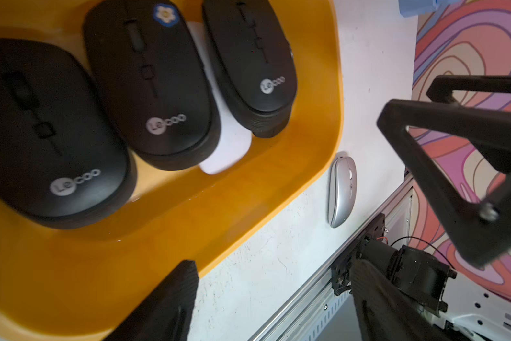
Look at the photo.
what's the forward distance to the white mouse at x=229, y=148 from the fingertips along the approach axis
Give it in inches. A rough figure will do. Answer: Estimated 4 in.
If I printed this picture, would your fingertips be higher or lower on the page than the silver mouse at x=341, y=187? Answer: In the picture, the fingertips appear lower than the silver mouse at x=341, y=187.
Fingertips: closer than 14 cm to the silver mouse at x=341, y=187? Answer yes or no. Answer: No.
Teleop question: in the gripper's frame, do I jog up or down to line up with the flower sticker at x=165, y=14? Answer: You'd move up.
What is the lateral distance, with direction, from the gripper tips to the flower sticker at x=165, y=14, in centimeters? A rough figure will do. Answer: About 6 cm left, I think.
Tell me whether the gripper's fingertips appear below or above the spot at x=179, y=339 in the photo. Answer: In the photo, the gripper's fingertips are above the spot at x=179, y=339.
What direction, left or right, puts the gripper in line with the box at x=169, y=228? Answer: Left.
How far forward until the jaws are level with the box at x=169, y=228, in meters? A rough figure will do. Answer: 0.06 m along the approach axis.
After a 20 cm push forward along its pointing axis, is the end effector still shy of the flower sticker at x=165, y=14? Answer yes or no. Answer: No.
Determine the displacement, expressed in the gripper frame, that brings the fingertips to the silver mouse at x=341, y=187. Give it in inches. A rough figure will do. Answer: It's 4 in right, 4 in down and 8 in forward.
